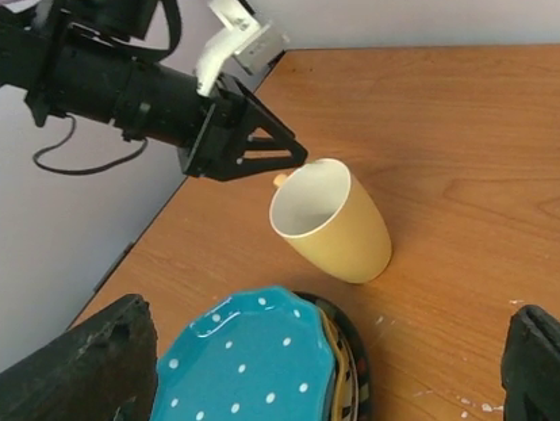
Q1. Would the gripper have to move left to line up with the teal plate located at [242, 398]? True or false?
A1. true

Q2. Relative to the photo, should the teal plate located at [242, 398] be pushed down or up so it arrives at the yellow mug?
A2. up

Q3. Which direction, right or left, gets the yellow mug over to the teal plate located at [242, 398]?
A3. left

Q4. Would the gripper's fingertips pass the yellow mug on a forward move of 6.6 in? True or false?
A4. false

